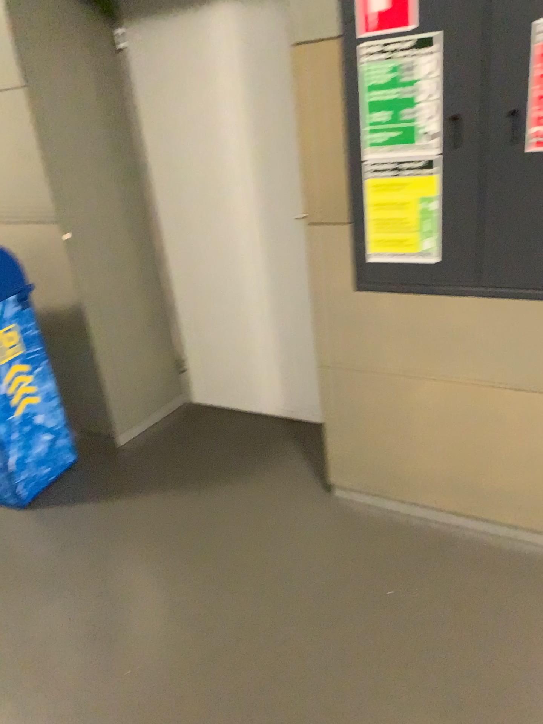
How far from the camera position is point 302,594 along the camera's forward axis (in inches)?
75.4

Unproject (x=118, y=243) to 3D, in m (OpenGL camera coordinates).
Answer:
(-0.67, 0.49, -2.66)

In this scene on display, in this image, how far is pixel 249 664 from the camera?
1.70 m

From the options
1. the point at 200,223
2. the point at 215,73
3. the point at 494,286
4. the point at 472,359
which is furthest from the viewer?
the point at 200,223

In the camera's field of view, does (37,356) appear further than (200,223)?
No

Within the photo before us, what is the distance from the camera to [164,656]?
1.76m

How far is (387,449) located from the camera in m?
2.15

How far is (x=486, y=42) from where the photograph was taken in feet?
4.86

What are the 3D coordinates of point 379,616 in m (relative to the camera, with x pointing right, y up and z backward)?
(0.33, -0.79, -1.80)

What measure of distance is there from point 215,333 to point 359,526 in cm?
124

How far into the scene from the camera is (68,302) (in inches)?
104

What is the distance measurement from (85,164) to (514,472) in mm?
1989

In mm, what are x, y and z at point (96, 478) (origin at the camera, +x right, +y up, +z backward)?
(-769, -547, -2652)

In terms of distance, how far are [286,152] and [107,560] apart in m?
1.70

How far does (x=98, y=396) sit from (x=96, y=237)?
2.44 ft

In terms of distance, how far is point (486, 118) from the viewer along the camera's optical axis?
1.55 meters

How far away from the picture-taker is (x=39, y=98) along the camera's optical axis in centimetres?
226

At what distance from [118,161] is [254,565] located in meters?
1.75

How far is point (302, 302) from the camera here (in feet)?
8.75

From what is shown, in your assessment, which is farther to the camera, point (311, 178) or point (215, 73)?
point (215, 73)

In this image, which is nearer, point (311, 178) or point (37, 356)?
point (311, 178)

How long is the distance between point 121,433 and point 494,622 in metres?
1.83

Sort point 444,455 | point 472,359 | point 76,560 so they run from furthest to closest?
point 76,560 → point 444,455 → point 472,359
